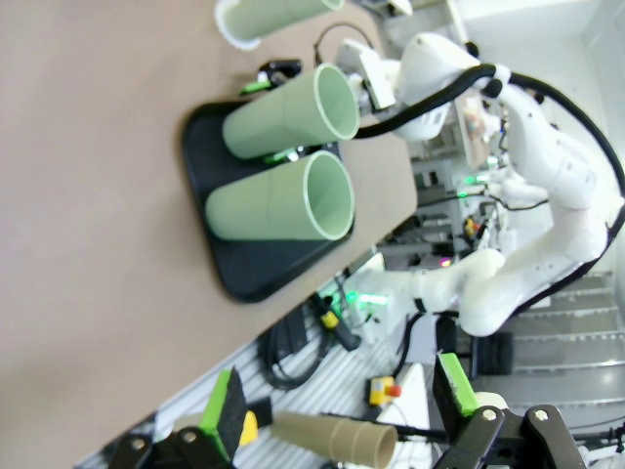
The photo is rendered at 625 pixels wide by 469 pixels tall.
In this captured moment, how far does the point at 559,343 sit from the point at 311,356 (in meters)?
3.526

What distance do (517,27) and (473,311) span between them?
378.6cm

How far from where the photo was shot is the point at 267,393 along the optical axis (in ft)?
2.212

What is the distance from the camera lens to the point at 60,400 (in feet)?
0.815

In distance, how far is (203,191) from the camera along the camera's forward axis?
1.345ft

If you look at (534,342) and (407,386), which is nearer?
(407,386)

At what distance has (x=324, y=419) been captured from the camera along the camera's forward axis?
62.4 cm

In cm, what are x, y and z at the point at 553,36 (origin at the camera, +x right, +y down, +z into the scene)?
(283.1, -239.9, 297.6)

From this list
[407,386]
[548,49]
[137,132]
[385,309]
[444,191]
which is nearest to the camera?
[137,132]

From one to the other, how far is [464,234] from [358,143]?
1655mm

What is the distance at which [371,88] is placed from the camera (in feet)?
1.380

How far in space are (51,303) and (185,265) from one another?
161 millimetres

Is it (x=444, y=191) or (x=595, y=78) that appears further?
(x=595, y=78)

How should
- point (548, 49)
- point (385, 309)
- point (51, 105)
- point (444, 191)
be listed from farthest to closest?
point (548, 49) > point (444, 191) > point (385, 309) > point (51, 105)

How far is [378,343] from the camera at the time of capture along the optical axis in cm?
107.4

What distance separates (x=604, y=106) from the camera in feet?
9.685

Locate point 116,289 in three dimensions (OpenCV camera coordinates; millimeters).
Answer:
(-196, 49, 316)

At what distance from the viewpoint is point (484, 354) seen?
9.923ft

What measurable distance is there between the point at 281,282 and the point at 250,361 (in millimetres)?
242

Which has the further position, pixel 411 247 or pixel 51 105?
pixel 411 247

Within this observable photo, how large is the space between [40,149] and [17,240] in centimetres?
8.6

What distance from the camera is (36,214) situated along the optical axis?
9.87 inches

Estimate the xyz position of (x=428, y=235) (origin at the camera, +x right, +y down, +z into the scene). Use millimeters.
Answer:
(902, -35, 2678)
